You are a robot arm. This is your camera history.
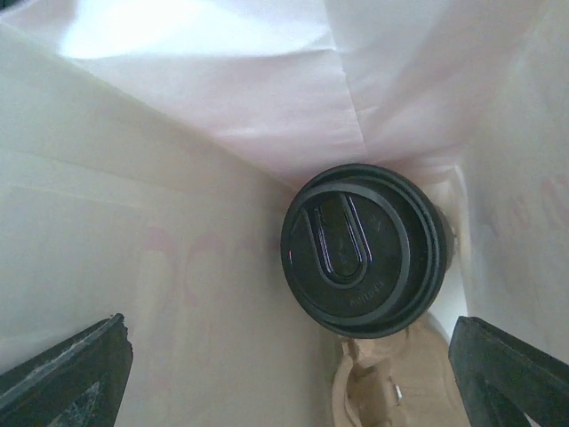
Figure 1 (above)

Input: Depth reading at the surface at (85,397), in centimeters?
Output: 8.1
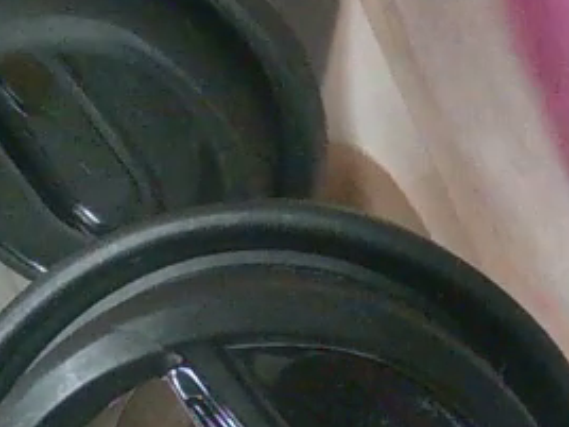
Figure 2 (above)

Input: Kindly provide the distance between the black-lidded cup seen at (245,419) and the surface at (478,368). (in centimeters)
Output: 2.5
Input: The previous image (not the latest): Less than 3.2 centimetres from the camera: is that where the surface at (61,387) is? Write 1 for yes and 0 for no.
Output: 0
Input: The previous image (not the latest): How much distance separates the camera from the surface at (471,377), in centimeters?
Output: 8.4
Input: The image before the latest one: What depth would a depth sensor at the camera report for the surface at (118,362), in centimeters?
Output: 8.9
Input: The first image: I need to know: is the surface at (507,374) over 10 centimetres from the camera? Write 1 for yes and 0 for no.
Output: 0
